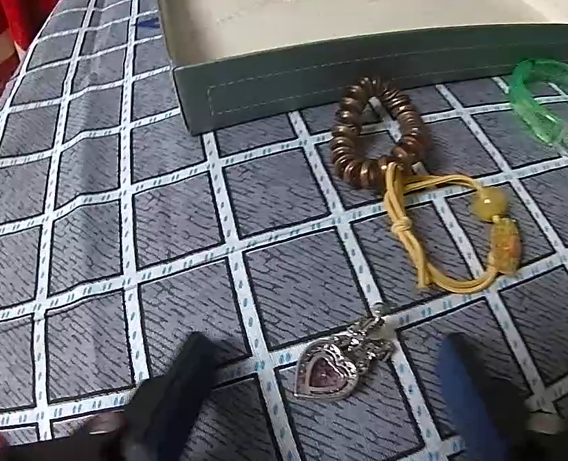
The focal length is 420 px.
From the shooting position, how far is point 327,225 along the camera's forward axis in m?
0.150

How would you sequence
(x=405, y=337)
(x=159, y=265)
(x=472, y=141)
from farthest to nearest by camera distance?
(x=472, y=141), (x=159, y=265), (x=405, y=337)

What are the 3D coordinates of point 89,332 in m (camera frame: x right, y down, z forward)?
(-0.067, 0.034, 0.131)

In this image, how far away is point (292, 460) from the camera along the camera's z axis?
0.346 feet

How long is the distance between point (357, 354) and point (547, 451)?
63mm

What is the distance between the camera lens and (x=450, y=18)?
23.8 centimetres

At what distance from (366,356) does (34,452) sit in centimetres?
9.2

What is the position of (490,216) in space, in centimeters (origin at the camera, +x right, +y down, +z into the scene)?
(7.5, -0.5, 14.2)

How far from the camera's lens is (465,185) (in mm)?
156

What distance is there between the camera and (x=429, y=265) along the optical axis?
12.9cm

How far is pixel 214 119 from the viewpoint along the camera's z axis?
177 millimetres

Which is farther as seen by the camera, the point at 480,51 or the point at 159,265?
the point at 480,51

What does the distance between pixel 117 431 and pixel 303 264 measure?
84 millimetres

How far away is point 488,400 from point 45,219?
17.4 cm

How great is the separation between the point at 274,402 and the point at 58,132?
0.171m

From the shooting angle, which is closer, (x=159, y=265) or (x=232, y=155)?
(x=159, y=265)

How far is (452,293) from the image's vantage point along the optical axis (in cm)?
13.2

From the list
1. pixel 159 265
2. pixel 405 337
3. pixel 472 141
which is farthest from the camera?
pixel 472 141

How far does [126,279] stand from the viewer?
0.143m

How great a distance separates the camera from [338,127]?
0.164 meters

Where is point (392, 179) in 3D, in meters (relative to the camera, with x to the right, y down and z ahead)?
(0.037, -0.017, 0.139)

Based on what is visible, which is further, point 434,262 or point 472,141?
point 472,141

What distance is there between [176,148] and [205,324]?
0.274 feet
